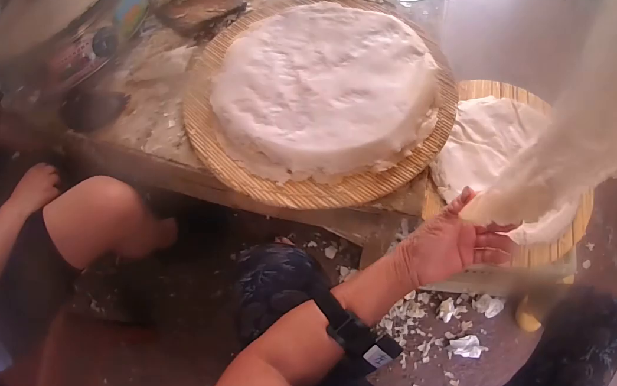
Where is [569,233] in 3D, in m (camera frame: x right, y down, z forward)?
(0.521, 0.103, 0.598)

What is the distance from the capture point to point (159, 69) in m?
0.572

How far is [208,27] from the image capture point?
621 mm

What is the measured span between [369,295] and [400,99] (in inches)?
10.84

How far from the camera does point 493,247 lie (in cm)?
38.2

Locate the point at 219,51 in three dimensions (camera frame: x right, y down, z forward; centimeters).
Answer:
(-16.4, -23.3, 57.8)

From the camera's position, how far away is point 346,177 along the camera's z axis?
1.522 feet

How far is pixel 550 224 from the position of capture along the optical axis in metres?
0.592

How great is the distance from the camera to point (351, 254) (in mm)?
899

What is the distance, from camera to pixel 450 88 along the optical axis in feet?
1.702

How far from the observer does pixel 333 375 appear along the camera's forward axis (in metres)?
0.541

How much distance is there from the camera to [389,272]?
38.2 centimetres

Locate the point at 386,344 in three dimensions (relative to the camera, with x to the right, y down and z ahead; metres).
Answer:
(0.076, 0.168, 0.368)

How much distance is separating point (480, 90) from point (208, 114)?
0.615m
